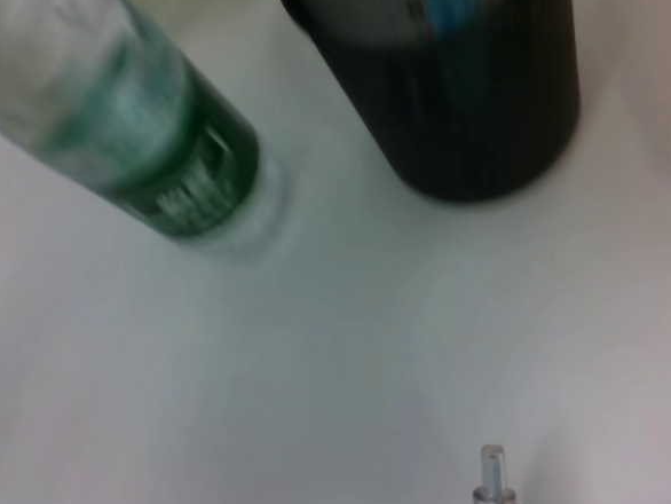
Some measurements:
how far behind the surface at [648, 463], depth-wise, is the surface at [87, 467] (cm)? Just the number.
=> 7.5
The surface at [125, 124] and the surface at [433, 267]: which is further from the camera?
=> surface at [433, 267]
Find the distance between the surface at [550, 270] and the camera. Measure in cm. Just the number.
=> 25.3
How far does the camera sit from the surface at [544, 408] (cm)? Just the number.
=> 24.0
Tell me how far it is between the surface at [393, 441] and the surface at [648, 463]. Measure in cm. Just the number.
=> 8.5
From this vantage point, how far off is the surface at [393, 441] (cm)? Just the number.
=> 25.5
